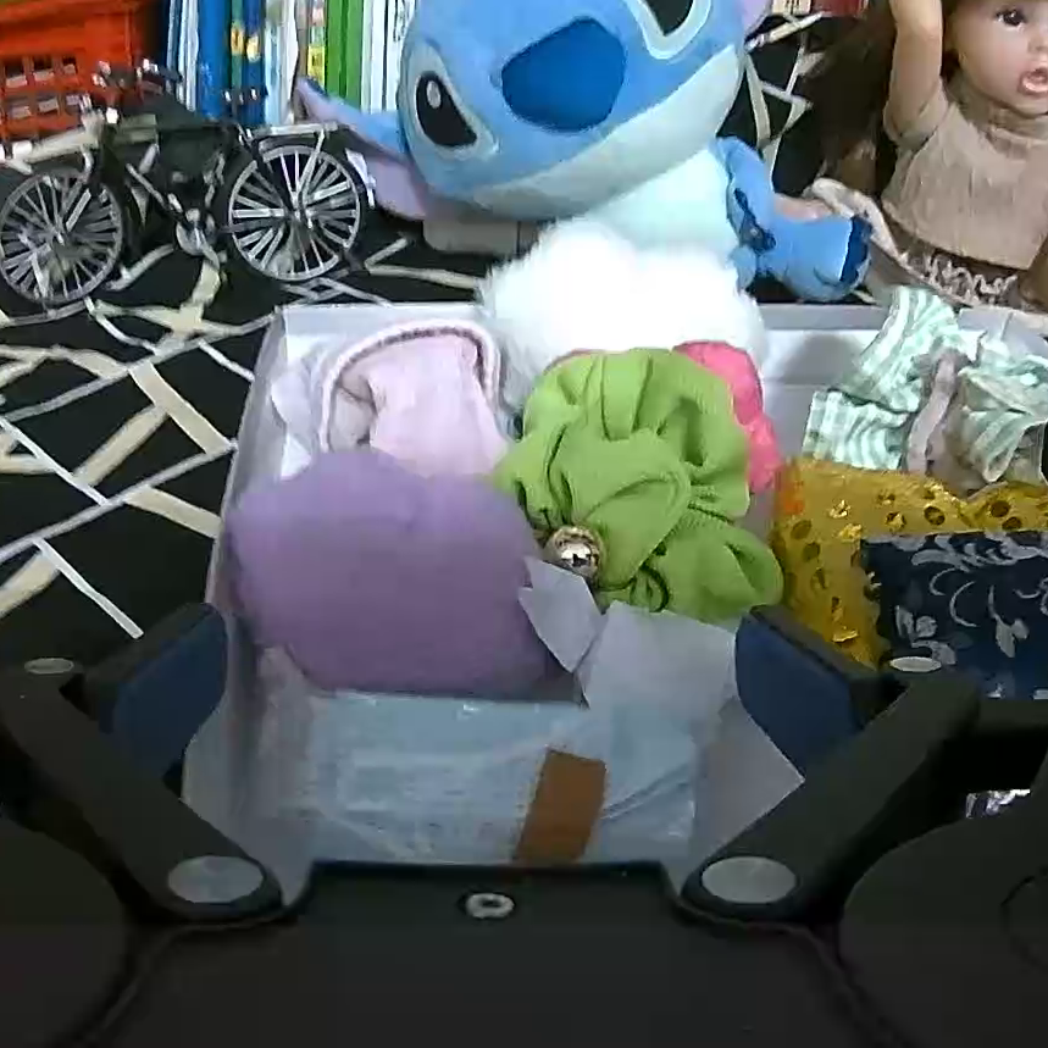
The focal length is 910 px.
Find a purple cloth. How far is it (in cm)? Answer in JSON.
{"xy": [387, 576], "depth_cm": 19.5}
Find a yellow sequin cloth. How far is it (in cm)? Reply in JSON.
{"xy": [829, 510], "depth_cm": 22.6}
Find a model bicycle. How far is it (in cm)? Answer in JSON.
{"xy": [279, 201], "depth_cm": 40.9}
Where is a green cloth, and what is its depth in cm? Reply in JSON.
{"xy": [631, 449], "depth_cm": 22.0}
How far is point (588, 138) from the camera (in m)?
0.335
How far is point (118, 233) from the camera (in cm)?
39.6
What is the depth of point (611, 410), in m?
0.236
